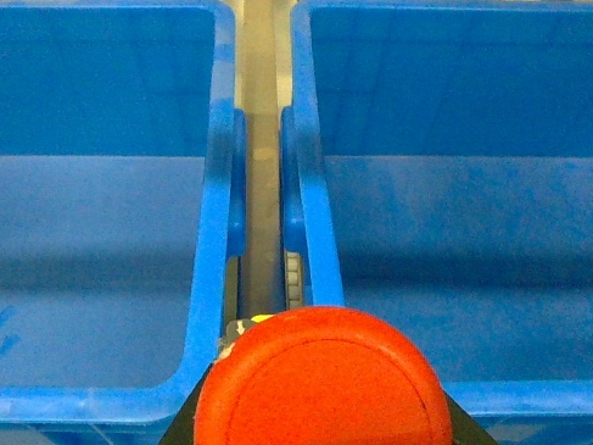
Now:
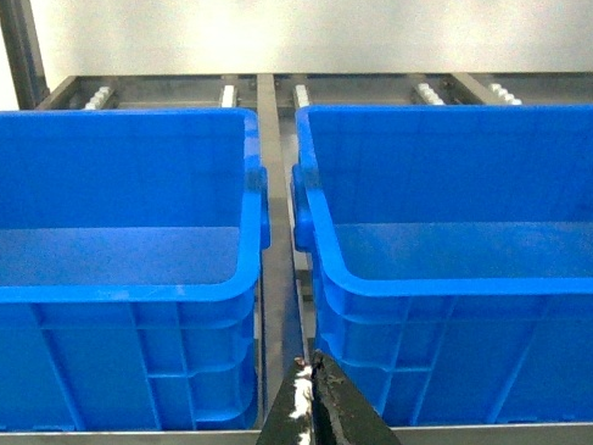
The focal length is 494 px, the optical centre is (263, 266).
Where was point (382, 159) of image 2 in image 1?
[410, 76]
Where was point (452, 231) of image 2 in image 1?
[487, 169]
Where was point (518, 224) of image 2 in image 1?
[572, 161]
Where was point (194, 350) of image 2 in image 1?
[129, 439]
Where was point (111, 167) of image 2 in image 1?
[34, 81]
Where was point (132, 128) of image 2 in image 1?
[53, 28]
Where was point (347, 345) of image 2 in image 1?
hidden
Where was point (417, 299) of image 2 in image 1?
hidden
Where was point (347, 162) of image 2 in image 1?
[361, 80]
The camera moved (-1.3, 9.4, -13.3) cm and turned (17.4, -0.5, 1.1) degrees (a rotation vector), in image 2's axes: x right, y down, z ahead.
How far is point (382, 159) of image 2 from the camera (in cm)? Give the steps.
Match in image 1: (410, 76)
Lens distortion: small
With the camera's turn undone = (410, 76) rotated by (-17.4, 0.5, -1.1) degrees = (403, 232)
Disparity in y = 232 − 159 = 73 px
Pixels from centre = 232 − 266 = -34 px
Depth = (focal length × move down − pixels from centre × move ahead) ÷ disparity = (494 × 9.4 − (-34) × (-13.3)) ÷ 73 = (4643.6 − 452.2) ÷ 73 = 4191.4 ÷ 73 = 57.4 cm
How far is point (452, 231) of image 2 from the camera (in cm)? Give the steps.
Match in image 1: (487, 169)
Lens distortion: small
With the camera's turn undone = (487, 169) rotated by (-17.4, 0.5, -1.1) degrees = (489, 316)
Disparity in y = 316 − 231 = 85 px
Pixels from centre = 316 − 266 = 50 px
Depth = (focal length × move down − pixels from centre × move ahead) ÷ disparity = (494 × 9.4 − 50 × (-13.3)) ÷ 85 = (4643.6 − (-665)) ÷ 85 = 5308.6 ÷ 85 = 62.5 cm
